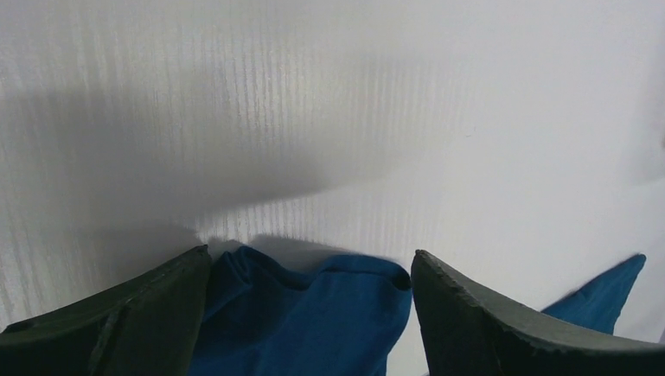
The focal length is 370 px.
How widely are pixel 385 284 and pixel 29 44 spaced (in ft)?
0.583

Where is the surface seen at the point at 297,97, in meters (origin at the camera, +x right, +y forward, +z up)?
(-0.014, 0.147, 0.036)

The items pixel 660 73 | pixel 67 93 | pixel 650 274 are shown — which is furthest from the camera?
pixel 650 274

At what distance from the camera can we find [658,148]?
348mm

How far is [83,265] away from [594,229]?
15.06 inches

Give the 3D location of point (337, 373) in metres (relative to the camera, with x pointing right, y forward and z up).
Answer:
(0.003, 0.213, -0.108)

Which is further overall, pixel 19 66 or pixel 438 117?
pixel 438 117

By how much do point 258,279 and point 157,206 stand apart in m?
0.051

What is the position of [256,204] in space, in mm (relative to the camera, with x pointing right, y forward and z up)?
(-31, 153, -7)

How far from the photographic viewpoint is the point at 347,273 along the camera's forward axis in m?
0.187

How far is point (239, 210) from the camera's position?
150mm

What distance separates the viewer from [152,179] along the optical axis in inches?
5.09

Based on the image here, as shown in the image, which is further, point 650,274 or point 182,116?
point 650,274

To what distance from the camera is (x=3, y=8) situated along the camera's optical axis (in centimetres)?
9.7

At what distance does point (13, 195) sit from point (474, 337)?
136mm

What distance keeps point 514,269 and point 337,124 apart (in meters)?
0.200

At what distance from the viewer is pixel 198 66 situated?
0.412 ft

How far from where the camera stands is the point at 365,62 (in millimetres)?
158

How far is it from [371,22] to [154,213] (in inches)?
4.45

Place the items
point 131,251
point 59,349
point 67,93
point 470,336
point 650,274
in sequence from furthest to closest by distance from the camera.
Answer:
point 650,274, point 131,251, point 67,93, point 470,336, point 59,349

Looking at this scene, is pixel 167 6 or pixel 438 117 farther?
pixel 438 117

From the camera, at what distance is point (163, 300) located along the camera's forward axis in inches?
4.09

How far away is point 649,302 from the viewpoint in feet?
1.642
